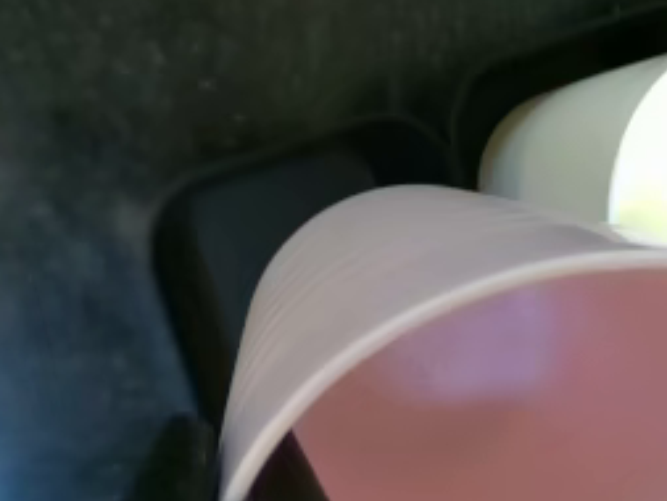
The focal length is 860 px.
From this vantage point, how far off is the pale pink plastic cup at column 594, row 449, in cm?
about 15.4 cm
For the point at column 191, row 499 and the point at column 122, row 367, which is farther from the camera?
the point at column 122, row 367
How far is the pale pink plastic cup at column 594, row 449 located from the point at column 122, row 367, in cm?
about 14.3 cm
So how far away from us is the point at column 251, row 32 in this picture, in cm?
about 25.7 cm
